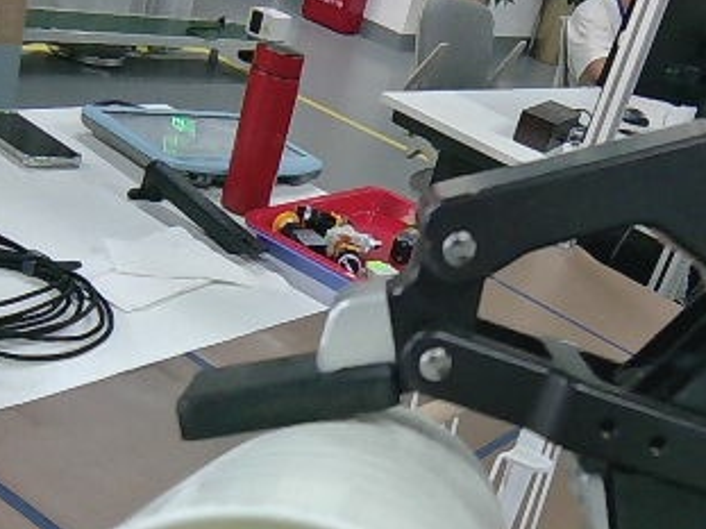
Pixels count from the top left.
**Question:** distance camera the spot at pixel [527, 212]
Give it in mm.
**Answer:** 167

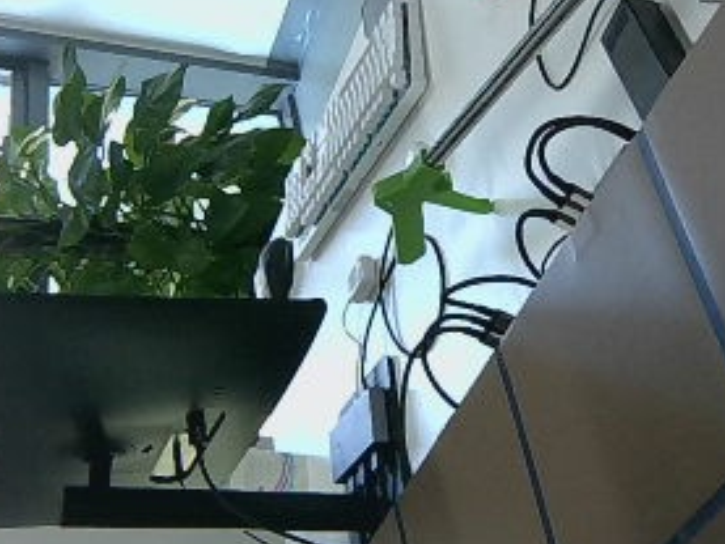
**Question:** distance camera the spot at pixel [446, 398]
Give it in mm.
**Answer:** 1107

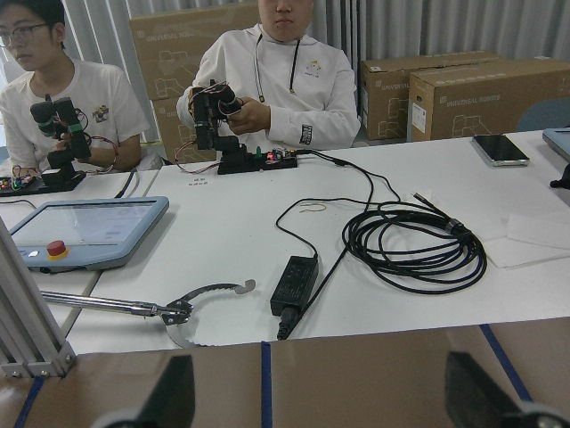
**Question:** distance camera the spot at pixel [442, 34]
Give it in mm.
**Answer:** 2943

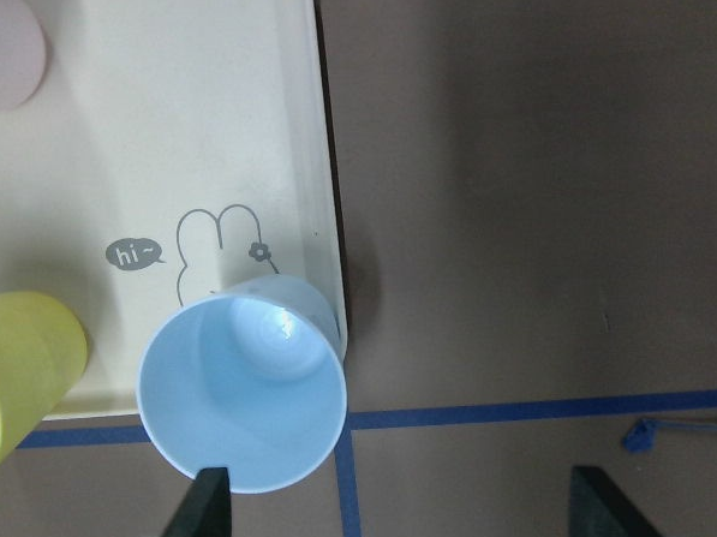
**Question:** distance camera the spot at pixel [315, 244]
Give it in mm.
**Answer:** 276

